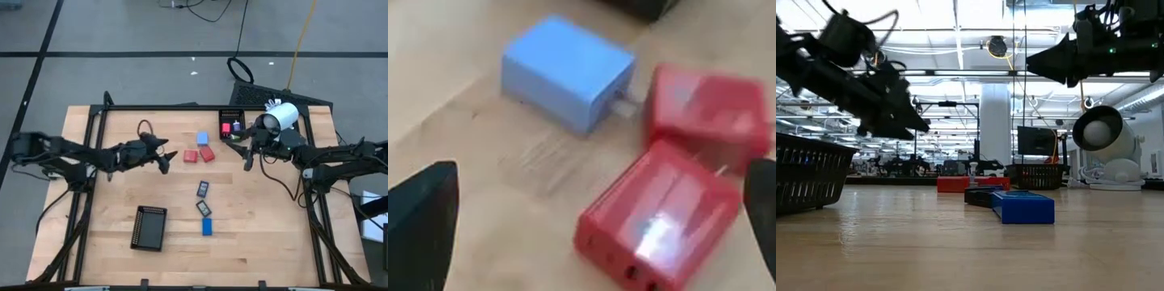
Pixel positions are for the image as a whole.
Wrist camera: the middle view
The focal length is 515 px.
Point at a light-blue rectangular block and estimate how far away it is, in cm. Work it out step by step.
Pixel: (569, 70)
Edges: (512, 41), (615, 98)
Span in pixels = √((615 - 512)² + (98 - 41)²) = 118 px
Real span ≈ 6.1 cm
Depth = focal length × real span / span in pixels = 515 × 6.1 / 118 = 26.6 cm
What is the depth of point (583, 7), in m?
0.339
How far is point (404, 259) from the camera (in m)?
0.078
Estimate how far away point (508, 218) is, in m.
0.218
